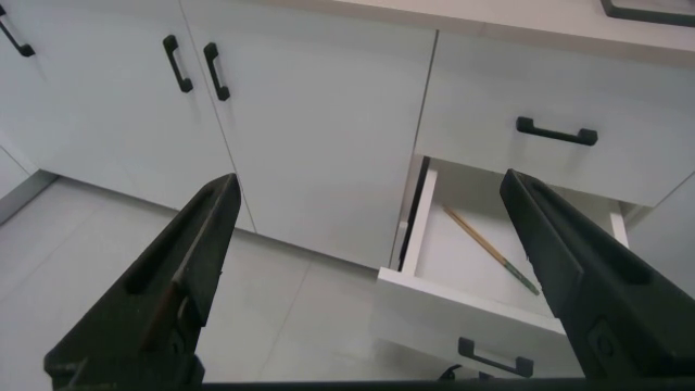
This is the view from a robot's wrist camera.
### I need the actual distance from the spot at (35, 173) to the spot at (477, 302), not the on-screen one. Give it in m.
Approx. 1.410 m

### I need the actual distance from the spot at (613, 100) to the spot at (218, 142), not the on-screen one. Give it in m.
Approx. 0.696 m

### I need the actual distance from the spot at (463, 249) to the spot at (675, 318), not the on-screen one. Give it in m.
Approx. 0.668 m

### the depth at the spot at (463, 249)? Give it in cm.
Approx. 71.2 cm

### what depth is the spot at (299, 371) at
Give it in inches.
Approx. 35.7 in

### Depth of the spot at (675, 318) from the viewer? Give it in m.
Approx. 0.071 m

